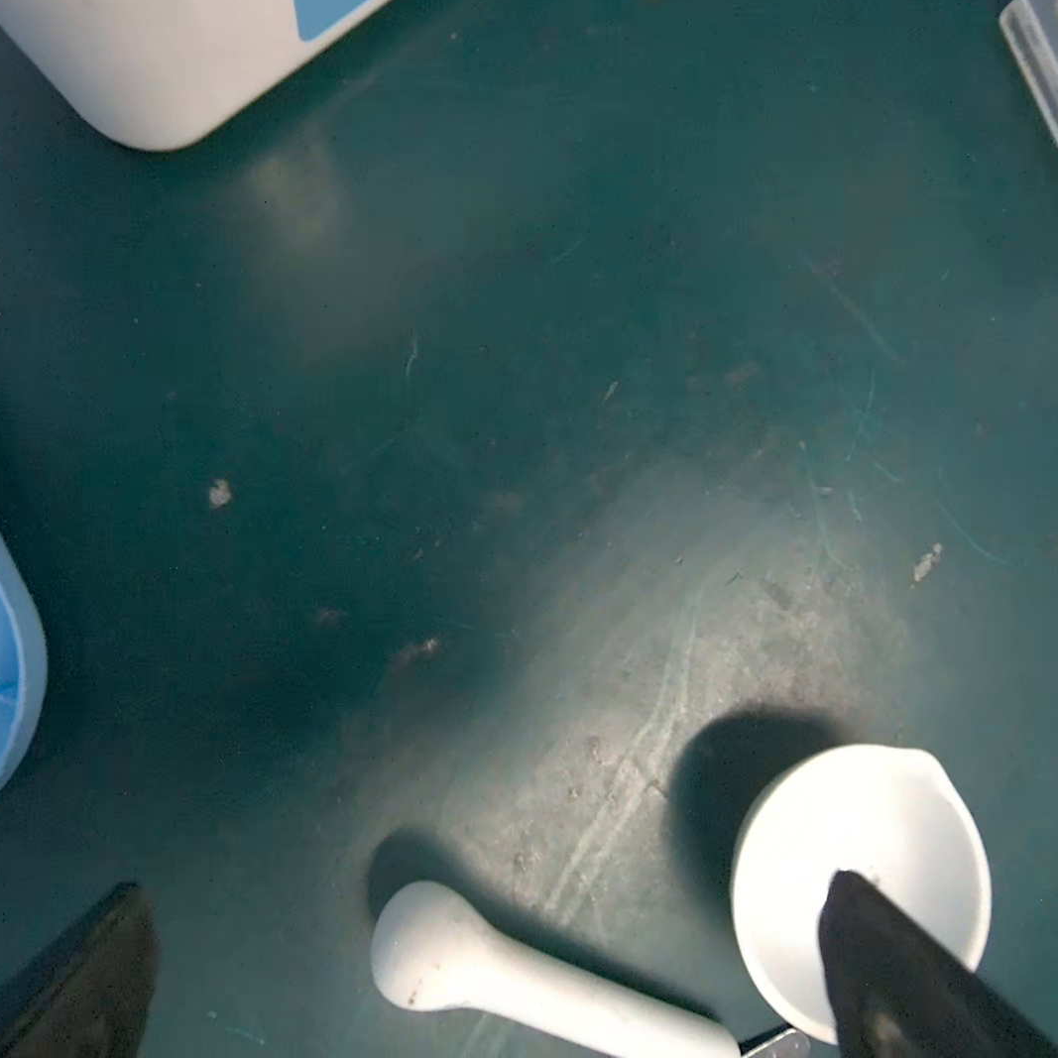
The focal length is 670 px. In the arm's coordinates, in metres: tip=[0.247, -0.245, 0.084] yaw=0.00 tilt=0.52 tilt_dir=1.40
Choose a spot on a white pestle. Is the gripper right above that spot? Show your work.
White pestle: pixel (445, 961)
Spot straight below the gripper: (447, 752)
Error right in the image: about -0.001 m
Error up in the image: about -0.039 m
Image right, in the arm's axes = (cos(yaw), sin(yaw)) = (cos(0.00), sin(0.00)) = (1.000, 0.000)
Image up, in the arm's axes = (-sin(yaw), cos(yaw)) = (0.000, 1.000)
Move = error right * image right + error up * image up = -0.001 * (1.000, 0.000) + (-0.039) * (0.000, 1.000) = (-0.001, -0.039) m
Goal = tip + move = (0.247, -0.245) + (-0.001, -0.039) = (0.246, -0.284) m
Length of the move = sqrt((-0.001)^2 + (-0.039)^2) = 0.039 m
Lined up (within 0.02 m)? 0.039 >= 0.02, so no
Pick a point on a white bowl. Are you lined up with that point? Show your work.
White bowl: pixel (862, 807)
Spot straight below the gripper: (447, 752)
Error right in the image: about 0.101 m
Error up in the image: about -0.012 m
Image right, in the arm's axes = (cos(yaw), sin(yaw)) = (cos(0.00), sin(0.00)) = (1.000, 0.000)
Image up, in the arm's axes = (-sin(yaw), cos(yaw)) = (0.000, 1.000)
Move = error right * image right + error up * image up = 0.101 * (1.000, 0.000) + (-0.012) * (0.000, 1.000) = (0.101, -0.012) m
Goal = tip + move = (0.247, -0.245) + (0.101, -0.012) = (0.348, -0.257) m
Length of the move = sqrt(0.101^2 + (-0.012)^2) = 0.102 m
Lined up (within 0.02 m)? 0.102 >= 0.02, so no
